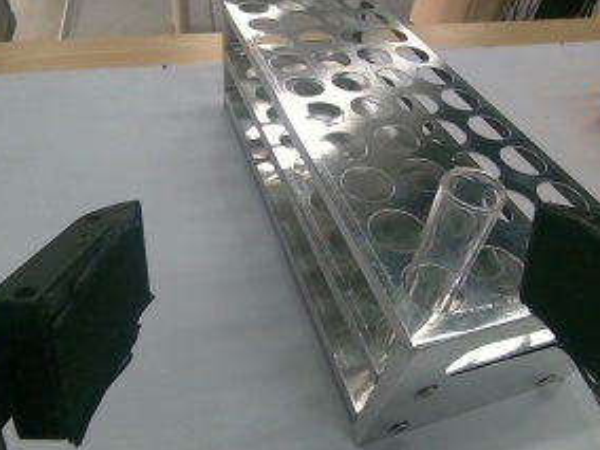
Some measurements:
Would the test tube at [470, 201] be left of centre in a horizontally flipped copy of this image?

yes

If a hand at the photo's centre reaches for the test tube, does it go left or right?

right

